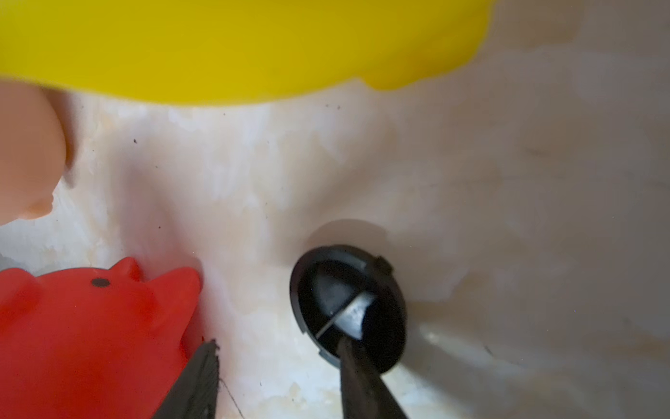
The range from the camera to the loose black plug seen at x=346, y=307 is 10.4 centimeters.
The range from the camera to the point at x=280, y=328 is 12.9 centimeters.
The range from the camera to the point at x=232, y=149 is 12.0 centimeters.
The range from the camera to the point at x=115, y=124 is 15.9 centimeters.
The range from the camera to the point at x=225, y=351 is 15.1 centimeters.
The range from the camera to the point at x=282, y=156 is 10.9 centimeters.
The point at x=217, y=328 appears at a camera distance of 15.0 centimeters.
